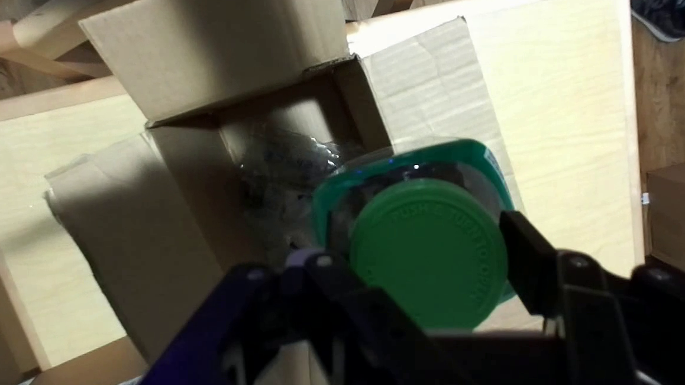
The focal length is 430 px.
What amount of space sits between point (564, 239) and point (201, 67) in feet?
1.897

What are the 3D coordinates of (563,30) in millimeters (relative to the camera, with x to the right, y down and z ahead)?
(292, -214, 570)

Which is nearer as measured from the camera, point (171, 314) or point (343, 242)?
point (343, 242)

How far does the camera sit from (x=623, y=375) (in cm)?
7.4

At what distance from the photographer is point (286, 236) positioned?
458 millimetres

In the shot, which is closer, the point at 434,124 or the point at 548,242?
the point at 548,242

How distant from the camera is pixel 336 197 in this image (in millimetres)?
181

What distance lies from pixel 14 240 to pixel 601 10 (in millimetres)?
840

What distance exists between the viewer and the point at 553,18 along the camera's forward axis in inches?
22.23

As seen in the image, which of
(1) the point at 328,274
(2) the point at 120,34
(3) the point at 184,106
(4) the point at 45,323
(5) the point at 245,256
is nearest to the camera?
(1) the point at 328,274

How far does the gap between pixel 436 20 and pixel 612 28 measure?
0.802 feet

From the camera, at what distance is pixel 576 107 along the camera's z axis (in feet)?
1.970

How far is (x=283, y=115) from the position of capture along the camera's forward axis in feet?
1.776

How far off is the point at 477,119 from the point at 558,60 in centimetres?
34.8

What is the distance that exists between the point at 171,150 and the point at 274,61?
11.4 cm

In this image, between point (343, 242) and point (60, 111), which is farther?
point (60, 111)

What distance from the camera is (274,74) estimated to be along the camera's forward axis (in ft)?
1.035

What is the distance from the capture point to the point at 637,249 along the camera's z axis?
0.675m

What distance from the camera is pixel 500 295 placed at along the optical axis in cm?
15.1

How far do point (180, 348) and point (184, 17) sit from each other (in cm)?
23.8

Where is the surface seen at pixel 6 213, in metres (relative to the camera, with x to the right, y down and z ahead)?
(-0.442, 0.028, 0.572)

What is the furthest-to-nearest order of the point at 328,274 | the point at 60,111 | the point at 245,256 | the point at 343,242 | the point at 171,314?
the point at 60,111
the point at 245,256
the point at 171,314
the point at 343,242
the point at 328,274

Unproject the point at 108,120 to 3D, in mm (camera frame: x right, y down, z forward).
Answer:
(-297, -91, 549)
